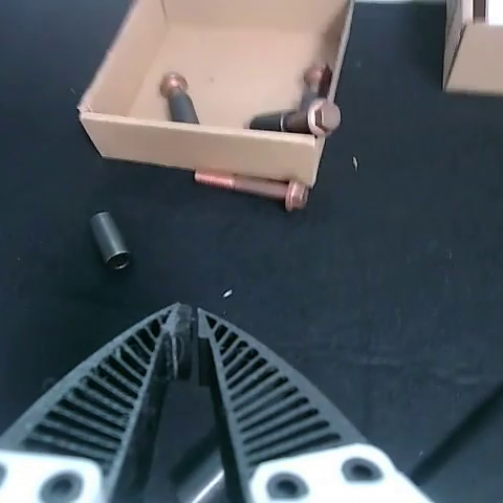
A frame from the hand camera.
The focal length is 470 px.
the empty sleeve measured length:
36 mm
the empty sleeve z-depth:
276 mm
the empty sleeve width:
15 mm
